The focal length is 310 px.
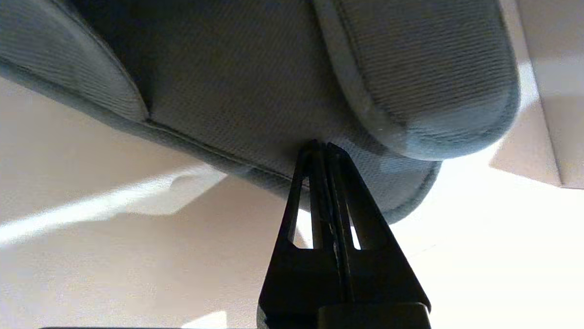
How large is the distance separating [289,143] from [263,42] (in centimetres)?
4.9

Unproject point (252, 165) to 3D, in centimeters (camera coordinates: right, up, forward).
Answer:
(-2.0, 0.0, 15.9)

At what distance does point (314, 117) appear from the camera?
15.5 cm

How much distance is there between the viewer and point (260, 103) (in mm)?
152

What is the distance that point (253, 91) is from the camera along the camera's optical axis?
5.91 inches

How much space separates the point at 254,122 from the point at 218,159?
1.06 inches

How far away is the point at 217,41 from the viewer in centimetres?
14.4

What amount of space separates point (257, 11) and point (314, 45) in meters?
0.03

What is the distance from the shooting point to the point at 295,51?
0.489 feet

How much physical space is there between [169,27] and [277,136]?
68 mm

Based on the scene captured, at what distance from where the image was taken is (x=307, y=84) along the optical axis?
5.99 inches

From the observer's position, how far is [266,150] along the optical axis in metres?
0.15

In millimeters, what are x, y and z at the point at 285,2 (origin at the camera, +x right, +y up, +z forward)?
(-3, 76, 146)

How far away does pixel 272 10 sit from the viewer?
14.5 centimetres

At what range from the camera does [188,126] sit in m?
0.15

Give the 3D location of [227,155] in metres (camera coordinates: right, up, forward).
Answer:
(-0.032, 0.004, 0.157)

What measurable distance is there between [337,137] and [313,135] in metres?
0.01
